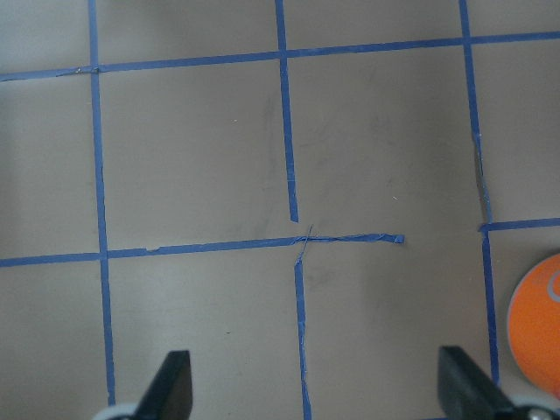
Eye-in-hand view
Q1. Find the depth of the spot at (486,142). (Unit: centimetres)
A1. Roughly 51.2 cm

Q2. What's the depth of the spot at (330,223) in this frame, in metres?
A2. Roughly 0.511 m

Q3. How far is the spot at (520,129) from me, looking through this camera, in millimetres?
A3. Roughly 513 mm

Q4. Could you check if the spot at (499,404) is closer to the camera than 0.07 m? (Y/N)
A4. N

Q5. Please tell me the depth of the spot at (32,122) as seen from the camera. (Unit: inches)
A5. Roughly 20.3 in

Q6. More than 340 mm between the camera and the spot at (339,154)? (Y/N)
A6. Y

